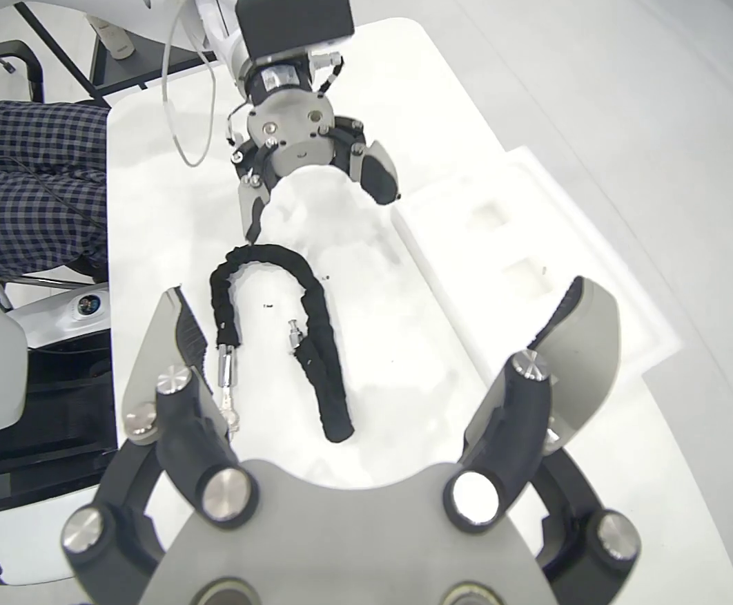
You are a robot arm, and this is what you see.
Operator: Find which of the surface at column 308, row 128 and the bare metal pin @ column 292, row 333 lies farther from the camera.
A) the bare metal pin @ column 292, row 333
B) the surface at column 308, row 128
Robot: A
Operator: The surface at column 308, row 213 or the surface at column 180, row 349, farther from camera?
A) the surface at column 308, row 213
B) the surface at column 180, row 349
Robot: A
Operator: Is the surface at column 284, row 155 more in the foreground than the surface at column 13, row 415?
A) No
B) Yes
Robot: B
Operator: Do you think the surface at column 223, row 99 or the surface at column 226, row 13 is closer to the camera?
A) the surface at column 223, row 99
B) the surface at column 226, row 13
Robot: B
